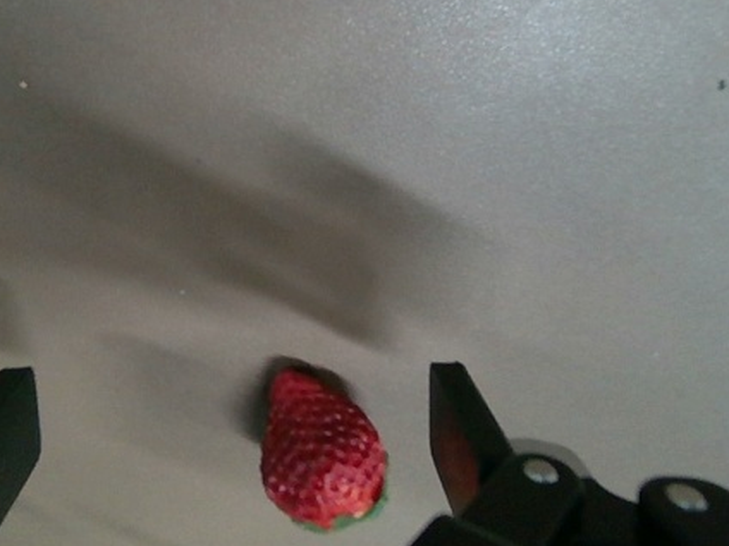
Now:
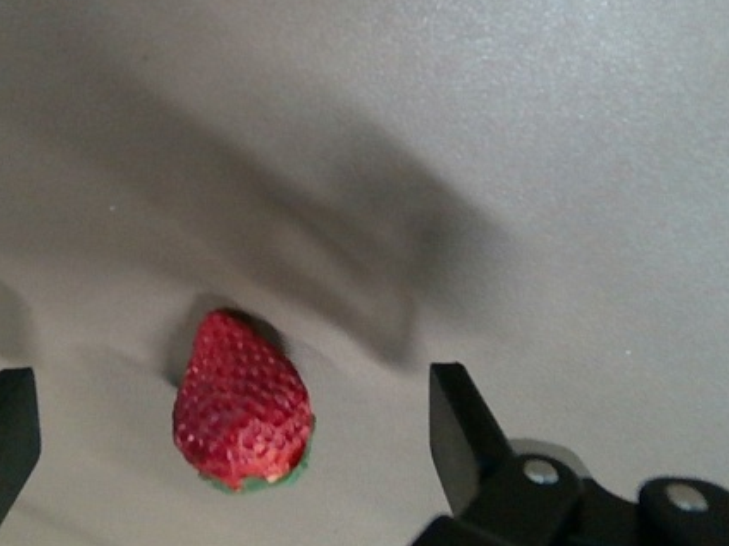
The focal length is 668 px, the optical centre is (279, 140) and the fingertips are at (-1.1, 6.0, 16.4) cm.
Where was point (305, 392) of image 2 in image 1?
[375, 432]
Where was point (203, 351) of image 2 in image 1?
[279, 406]
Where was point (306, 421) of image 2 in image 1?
[381, 458]
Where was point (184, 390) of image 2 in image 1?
[269, 445]
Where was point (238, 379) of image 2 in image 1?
[316, 429]
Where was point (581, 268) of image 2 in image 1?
[574, 275]
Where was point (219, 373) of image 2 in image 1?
[298, 426]
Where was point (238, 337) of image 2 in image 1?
[308, 390]
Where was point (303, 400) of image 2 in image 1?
[375, 440]
